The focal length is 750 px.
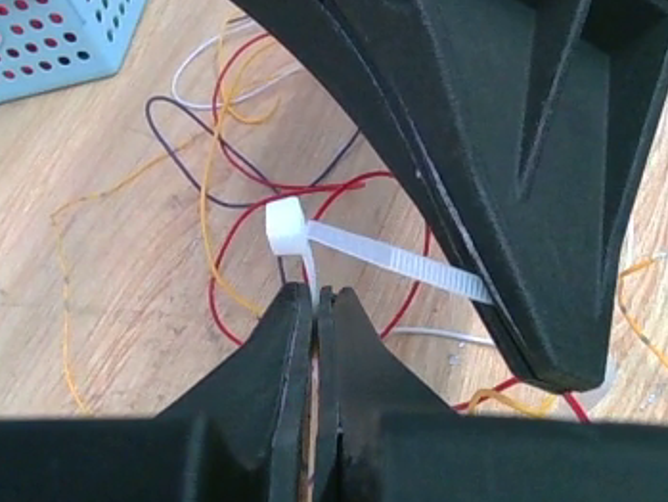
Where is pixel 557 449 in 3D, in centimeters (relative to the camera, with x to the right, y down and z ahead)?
(1.0, 0.9, 3.4)

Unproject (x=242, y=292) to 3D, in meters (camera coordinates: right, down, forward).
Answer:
(-0.041, 0.018, 0.337)

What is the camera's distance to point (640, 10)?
148 mm

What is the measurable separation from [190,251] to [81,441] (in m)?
0.335

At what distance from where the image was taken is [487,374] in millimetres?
274

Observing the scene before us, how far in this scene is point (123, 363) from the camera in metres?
0.333

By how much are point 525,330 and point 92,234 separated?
310mm

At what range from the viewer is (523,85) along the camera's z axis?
0.142 meters

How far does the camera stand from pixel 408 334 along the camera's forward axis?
0.295 m

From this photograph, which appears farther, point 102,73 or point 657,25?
point 102,73

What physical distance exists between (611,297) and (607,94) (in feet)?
0.141

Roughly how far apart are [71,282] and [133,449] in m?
0.366

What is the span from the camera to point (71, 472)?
0.108 feet

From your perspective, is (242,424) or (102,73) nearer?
(242,424)

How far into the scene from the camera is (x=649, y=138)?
0.476 feet

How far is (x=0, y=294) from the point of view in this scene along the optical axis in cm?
39.0

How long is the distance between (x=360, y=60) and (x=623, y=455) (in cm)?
12.1

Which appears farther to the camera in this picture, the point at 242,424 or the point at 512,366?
the point at 512,366

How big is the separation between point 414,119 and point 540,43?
0.031 m

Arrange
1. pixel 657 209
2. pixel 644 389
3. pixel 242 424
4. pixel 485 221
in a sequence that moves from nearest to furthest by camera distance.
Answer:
pixel 242 424 → pixel 485 221 → pixel 644 389 → pixel 657 209

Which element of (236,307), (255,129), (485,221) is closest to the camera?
(485,221)

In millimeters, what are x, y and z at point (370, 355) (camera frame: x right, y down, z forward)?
(5, 14, 103)

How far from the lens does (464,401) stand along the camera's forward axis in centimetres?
27.0
